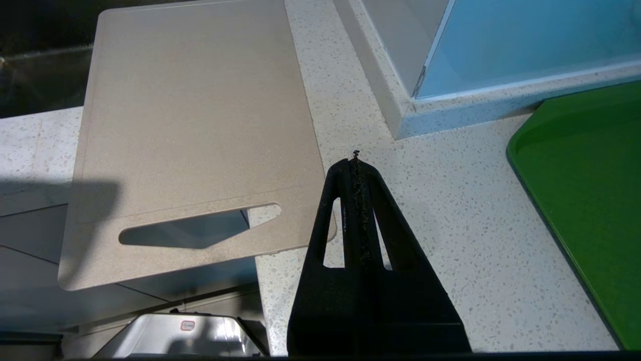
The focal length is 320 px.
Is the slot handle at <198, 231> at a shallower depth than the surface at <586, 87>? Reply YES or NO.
YES

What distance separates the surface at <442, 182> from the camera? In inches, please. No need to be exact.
The distance between the lens and the surface at <442, 182> is 13 inches.

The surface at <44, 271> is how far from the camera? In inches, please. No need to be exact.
The surface at <44, 271> is at a depth of 22 inches.

